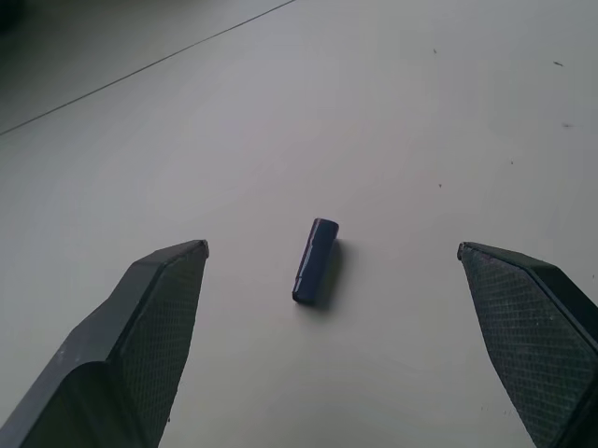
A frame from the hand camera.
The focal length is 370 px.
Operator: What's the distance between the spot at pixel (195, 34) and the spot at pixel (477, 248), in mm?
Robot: 218mm
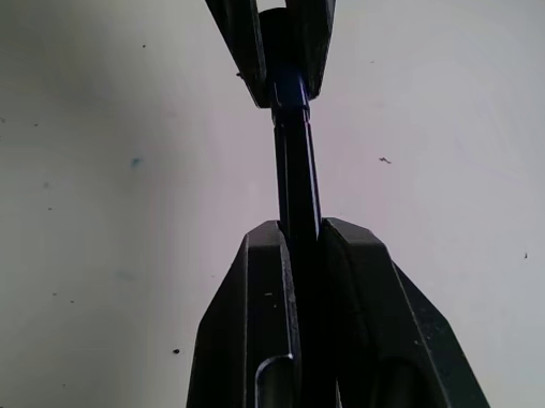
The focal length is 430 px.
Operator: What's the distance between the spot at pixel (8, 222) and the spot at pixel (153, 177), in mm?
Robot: 48mm
